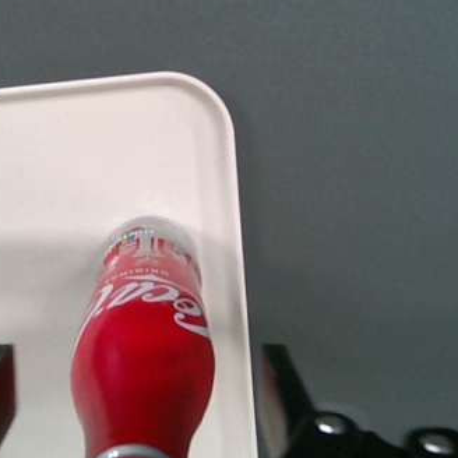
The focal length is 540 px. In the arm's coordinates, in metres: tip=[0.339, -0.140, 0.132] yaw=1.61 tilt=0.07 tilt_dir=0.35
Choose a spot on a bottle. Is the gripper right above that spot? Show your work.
Bottle: at (144, 352)
Going straight down, the gripper lands at: (130, 364)
Error right in the image ≈ 0.004 m
Error up in the image ≈ 0.005 m
Image right, in the arm's axes = (cos(yaw), sin(yaw)) = (cos(1.61), sin(1.61)) = (-0.039, 0.999)
Image up, in the arm's axes = (-sin(yaw), cos(yaw)) = (-0.999, -0.039)
Move = error right × image right + error up × image up = 0.004 × (-0.039, 0.999) + 0.005 × (-0.999, -0.039) = (-0.005, 0.004) m
Target = tip + move = (0.339, -0.140) + (-0.005, 0.004) = (0.334, -0.136) m
Distance to move = √((-0.005)² + 0.004²) = 0.006 m
Lined up (within 0.02 m)? 0.006 < 0.02, so yes
